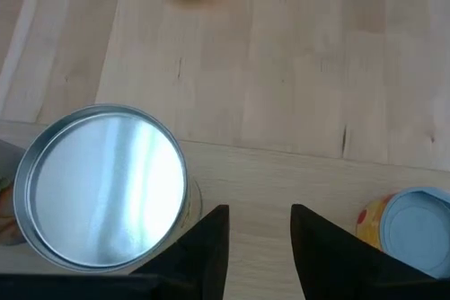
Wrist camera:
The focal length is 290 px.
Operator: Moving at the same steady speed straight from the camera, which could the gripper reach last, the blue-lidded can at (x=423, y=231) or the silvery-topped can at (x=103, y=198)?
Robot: the blue-lidded can
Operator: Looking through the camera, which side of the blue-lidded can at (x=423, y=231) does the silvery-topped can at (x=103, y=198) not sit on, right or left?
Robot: right
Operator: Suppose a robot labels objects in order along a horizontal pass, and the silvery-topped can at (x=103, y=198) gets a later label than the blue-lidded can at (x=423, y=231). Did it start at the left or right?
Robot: right
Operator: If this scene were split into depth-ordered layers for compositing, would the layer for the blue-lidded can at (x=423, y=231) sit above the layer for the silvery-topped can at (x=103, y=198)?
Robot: no
